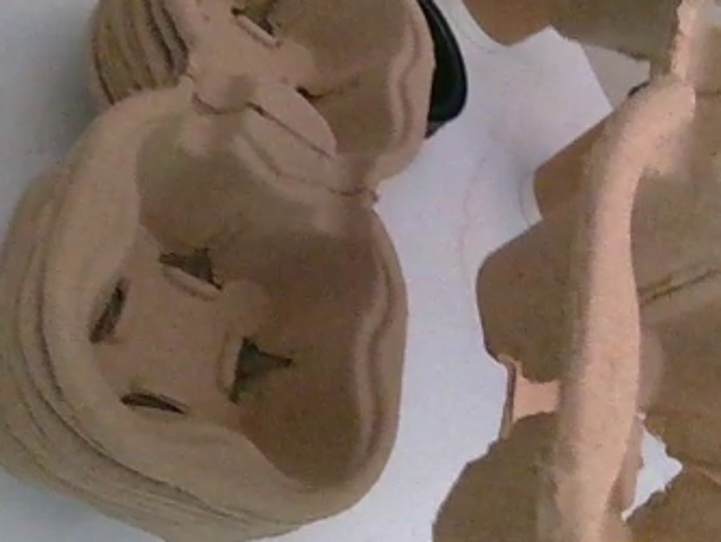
Estimate the camera's range to the surface at (91, 165).
around 19.6 cm
Figure out whether the surface at (281, 9) or the surface at (443, 445) is nearer the camera.
the surface at (281, 9)
From the camera, how far is the surface at (266, 469)?
around 20.4 cm
How far is the surface at (484, 130) beyond the surface at (404, 134) as seen from the camera?
around 22.1 cm
Camera-to-surface at (5, 378) range?
around 18.8 cm
